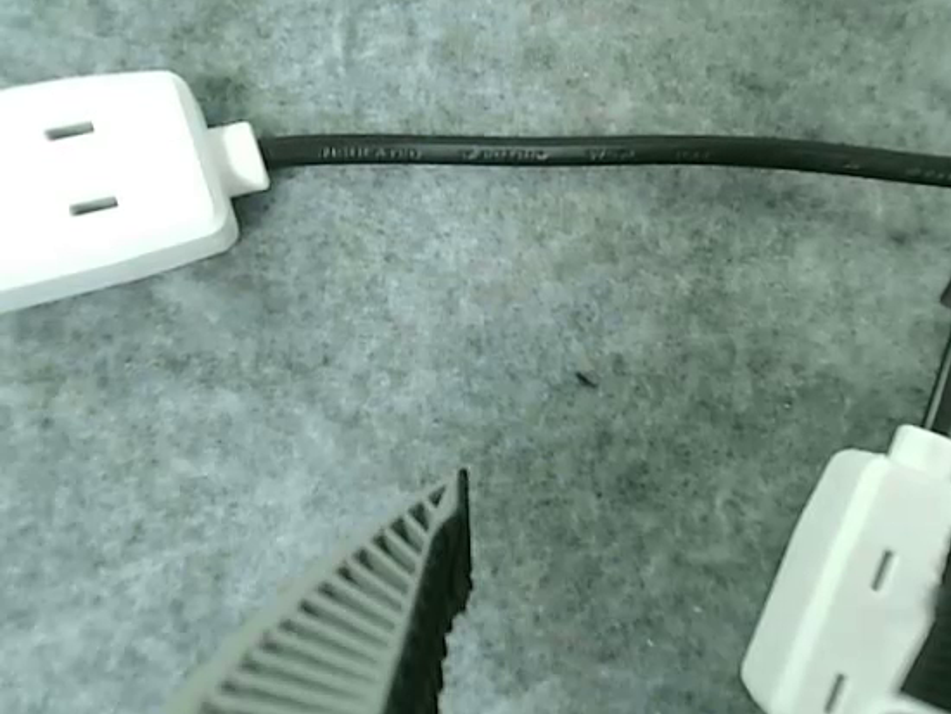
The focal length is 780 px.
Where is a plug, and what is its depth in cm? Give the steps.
Position in the image: (121, 184)
Edge pixels: (104, 75), (140, 277)
Size in pixels = √((140 - 104)² + (277 - 75)²) = 205 px
Real size ≈ 3.2 cm
Depth = focal length × real size / size in pixels = 780 × 3.2 / 205 = 12.2 cm
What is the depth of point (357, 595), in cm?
8.9
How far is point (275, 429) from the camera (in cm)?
14.2
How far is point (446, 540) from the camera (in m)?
0.10
